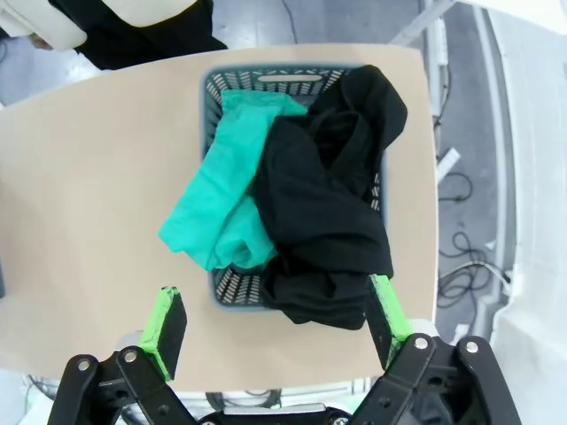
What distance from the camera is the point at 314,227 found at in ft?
1.053

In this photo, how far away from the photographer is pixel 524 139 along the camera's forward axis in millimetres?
1275

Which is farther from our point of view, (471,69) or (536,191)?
(471,69)

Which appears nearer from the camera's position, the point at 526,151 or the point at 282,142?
the point at 282,142

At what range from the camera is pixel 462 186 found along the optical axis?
1452 mm

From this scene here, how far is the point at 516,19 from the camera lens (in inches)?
42.46

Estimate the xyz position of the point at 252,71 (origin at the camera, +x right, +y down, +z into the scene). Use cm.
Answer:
(-3.8, -18.1, 36.9)

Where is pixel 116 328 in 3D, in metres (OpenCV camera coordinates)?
(-0.309, 0.202, 0.519)

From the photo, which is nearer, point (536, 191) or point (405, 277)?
point (405, 277)

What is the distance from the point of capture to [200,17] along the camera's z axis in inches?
26.18

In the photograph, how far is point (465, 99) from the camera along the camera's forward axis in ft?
4.573

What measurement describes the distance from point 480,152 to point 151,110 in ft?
5.148

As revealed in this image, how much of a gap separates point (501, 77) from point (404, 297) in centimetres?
153.1

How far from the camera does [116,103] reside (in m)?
0.468

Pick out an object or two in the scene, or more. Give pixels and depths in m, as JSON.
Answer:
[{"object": "green garment", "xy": [221, 207], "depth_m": 0.315}]

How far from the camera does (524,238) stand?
4.398ft

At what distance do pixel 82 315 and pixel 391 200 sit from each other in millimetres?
598

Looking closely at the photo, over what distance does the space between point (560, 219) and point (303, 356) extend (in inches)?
52.49
